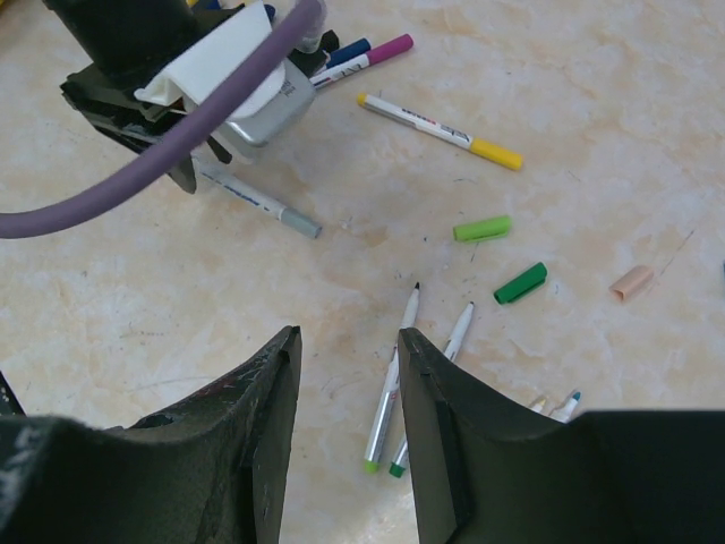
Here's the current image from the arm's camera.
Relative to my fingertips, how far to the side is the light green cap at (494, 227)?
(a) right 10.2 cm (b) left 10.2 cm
a
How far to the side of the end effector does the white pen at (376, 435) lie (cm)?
Right 1.3 cm
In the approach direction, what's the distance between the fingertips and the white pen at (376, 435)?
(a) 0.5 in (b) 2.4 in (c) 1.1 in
c
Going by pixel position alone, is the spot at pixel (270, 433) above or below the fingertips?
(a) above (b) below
b
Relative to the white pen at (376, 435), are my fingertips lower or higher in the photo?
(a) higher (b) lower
a
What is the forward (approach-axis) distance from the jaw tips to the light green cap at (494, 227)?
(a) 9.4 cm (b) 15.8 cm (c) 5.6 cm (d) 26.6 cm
b
